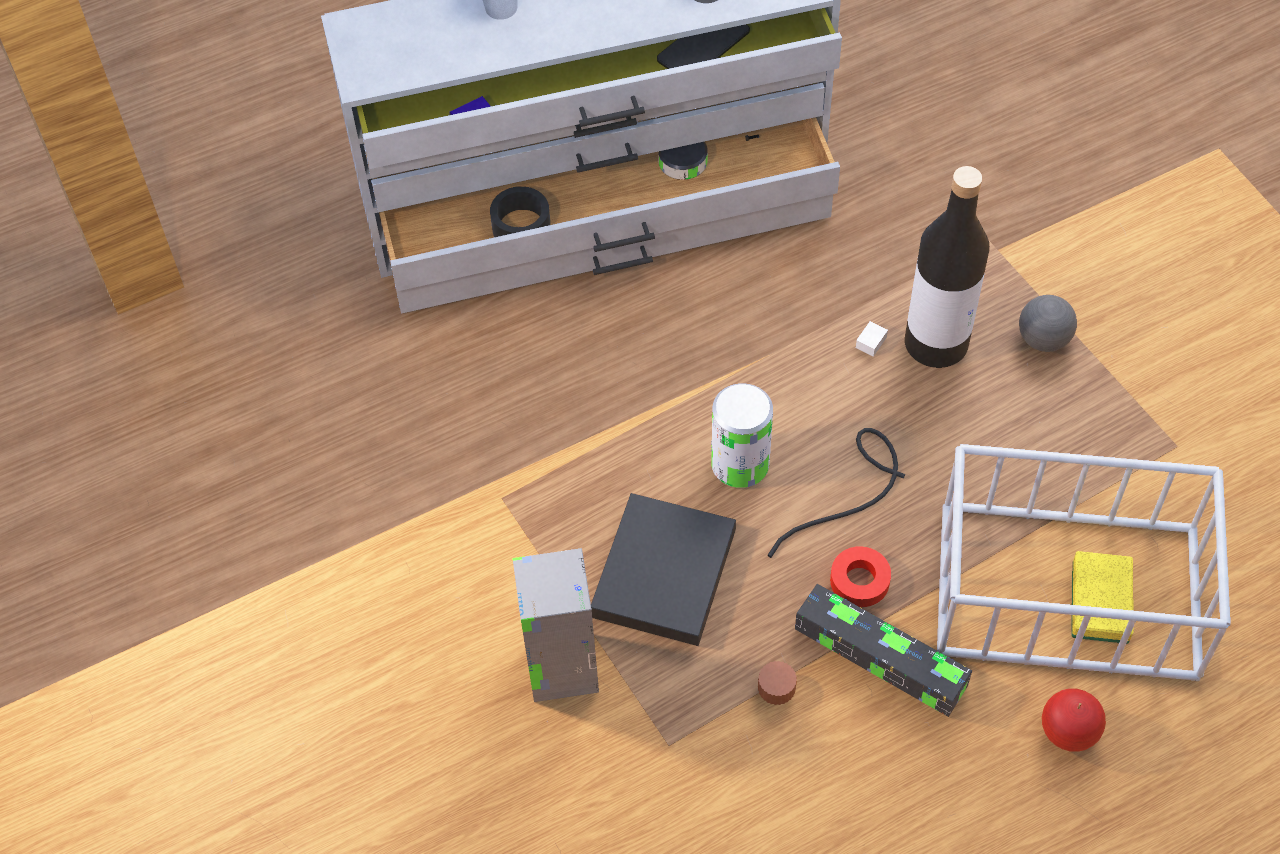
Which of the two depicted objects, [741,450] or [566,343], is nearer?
[741,450]

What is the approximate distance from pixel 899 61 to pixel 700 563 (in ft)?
5.77

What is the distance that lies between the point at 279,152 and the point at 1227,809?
217.6cm

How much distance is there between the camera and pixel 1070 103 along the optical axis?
11.565 ft

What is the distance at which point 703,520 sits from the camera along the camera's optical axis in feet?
6.98

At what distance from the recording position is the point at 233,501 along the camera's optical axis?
3107 mm

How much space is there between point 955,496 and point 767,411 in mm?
224

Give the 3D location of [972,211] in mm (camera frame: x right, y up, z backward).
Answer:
(355, 230, -2056)

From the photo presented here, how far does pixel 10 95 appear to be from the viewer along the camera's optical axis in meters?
3.59

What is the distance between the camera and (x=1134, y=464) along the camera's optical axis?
203.0 cm

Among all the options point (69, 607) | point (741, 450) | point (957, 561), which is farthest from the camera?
point (69, 607)

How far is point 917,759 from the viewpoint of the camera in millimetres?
1999

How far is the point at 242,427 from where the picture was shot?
10.444 feet

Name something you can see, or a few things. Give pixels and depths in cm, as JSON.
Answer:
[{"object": "box", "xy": [663, 569], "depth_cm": 209.5}, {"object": "can", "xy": [741, 435], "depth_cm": 207.9}]

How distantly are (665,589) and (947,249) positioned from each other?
1.573ft

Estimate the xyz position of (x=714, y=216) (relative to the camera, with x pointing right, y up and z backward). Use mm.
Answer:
(126, 356, -3258)

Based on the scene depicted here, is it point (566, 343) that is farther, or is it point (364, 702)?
point (566, 343)

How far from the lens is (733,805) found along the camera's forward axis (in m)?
1.98
